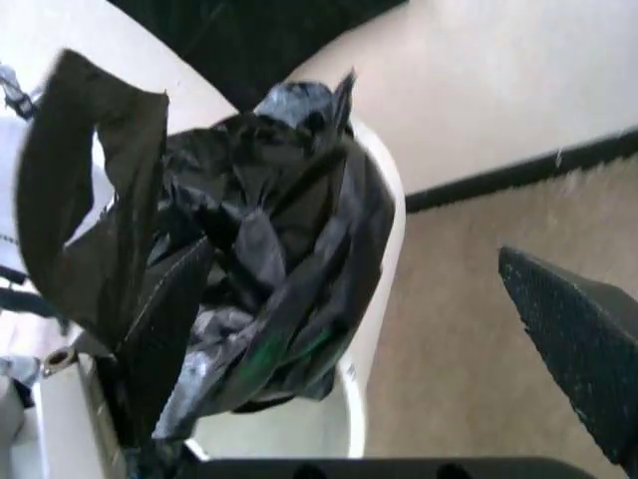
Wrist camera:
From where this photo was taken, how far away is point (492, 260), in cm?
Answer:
Judging by eye, point (492, 260) is 61.2 centimetres from the camera.
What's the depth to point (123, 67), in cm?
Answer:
Point (123, 67) is at a depth of 54.2 centimetres.
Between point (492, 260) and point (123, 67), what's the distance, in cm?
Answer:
A straight line from point (492, 260) to point (123, 67) would be 71.2 centimetres long.
